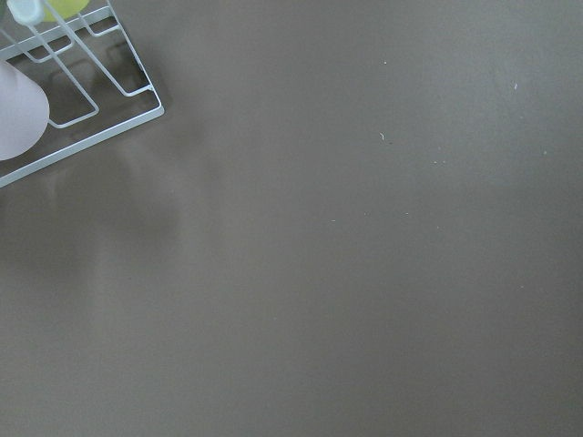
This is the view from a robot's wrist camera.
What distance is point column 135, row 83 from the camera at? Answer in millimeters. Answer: 439
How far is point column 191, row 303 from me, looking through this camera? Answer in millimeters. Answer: 396
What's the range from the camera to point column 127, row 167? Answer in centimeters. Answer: 42.2
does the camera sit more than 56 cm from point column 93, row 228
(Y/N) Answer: N
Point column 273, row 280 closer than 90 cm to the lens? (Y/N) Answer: Y
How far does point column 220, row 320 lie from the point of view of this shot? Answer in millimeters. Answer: 394
